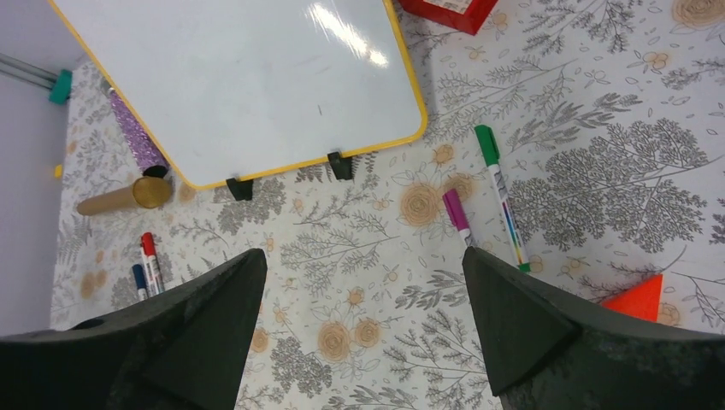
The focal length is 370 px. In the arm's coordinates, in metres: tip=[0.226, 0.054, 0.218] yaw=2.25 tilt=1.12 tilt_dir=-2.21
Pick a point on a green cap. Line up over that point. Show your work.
Green cap: at (484, 134)
Spot straight below the gripper: (476, 267)
Error right in the picture ≈ 0.016 m
Error up in the picture ≈ 0.123 m
Picture right, in the arm's axes = (cos(yaw), sin(yaw)) = (cos(2.25), sin(2.25)) = (-0.628, 0.778)
Picture up, in the arm's axes = (-sin(yaw), cos(yaw)) = (-0.778, -0.628)
Move = error right × picture right + error up × picture up = 0.016 × (-0.628, 0.778) + 0.123 × (-0.778, -0.628) = (-0.106, -0.065) m
New position = tip + move = (0.226, 0.054) + (-0.106, -0.065) = (0.120, -0.011) m
Distance to move = √((-0.106)² + (-0.065)²) = 0.124 m
Lined up to begin with (within 0.02 m)? 0.124 ≥ 0.02, so no
